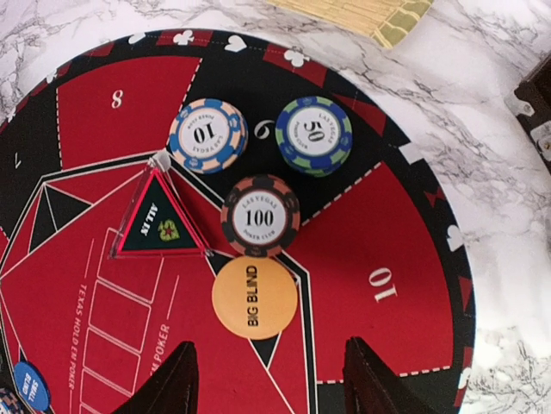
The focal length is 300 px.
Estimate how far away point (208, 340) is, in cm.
16.3
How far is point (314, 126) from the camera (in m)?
0.150
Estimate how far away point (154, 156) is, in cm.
17.8
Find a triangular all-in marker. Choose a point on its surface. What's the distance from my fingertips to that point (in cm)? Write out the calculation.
Where the fingertips would meet: at (271, 355), depth ≈ 9.4 cm
Triangular all-in marker: at (157, 228), depth ≈ 16.8 cm
Forward = object depth - fingertip depth = 16.8 - 9.4 = 7.4 cm
Right of the fingertips ≈ -6.7 cm
Down from the fingertips ≈ -3.8 cm
Straight-line distance = √(forward² + right² + down²) = √(7.4² + (-6.7)² + (-3.8)²) = 10.7 cm
